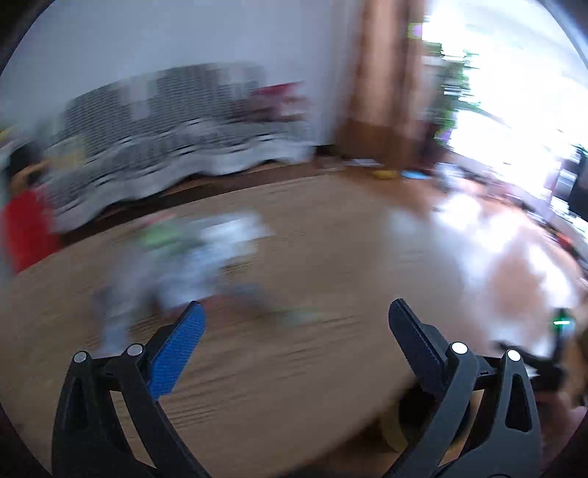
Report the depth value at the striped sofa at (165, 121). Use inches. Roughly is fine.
Approximately 43 in.
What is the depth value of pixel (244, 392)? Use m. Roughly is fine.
Approximately 0.21 m.
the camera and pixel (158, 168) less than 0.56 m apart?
Nope.
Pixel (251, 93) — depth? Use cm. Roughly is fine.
Approximately 134 cm.
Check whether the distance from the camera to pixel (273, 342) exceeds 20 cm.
Yep.
